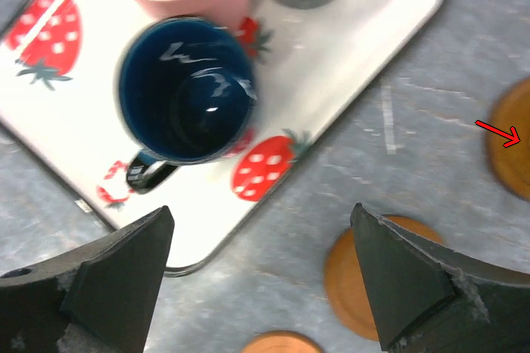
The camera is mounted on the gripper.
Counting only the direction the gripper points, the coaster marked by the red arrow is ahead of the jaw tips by 10.0 cm.
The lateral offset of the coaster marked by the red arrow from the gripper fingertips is 20.3 cm to the right.
